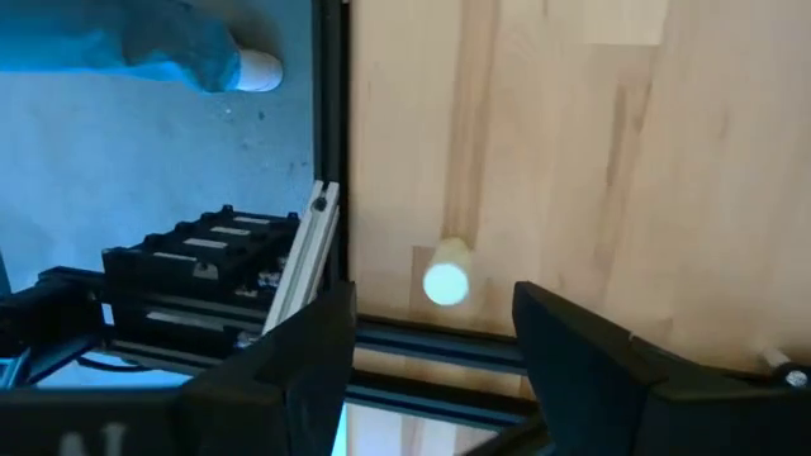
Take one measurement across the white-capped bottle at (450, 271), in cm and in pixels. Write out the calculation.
True size ≈ 2.5 cm
Endpoints: (426, 270), (469, 272)
Apparent size = √((469 − 426)² + (272 − 270)²) = 43 px
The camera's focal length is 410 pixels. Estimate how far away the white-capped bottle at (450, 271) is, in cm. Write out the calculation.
Distance = focal length × true size / apparent size = 410 × 2.5 / 43 = 23.8 cm
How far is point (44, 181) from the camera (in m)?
1.465
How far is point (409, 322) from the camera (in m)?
0.328
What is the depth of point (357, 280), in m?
0.331
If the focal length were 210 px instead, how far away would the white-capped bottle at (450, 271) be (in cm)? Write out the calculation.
Distance = focal length × true size / apparent size = 210 × 2.5 / 43 = 12.2 cm
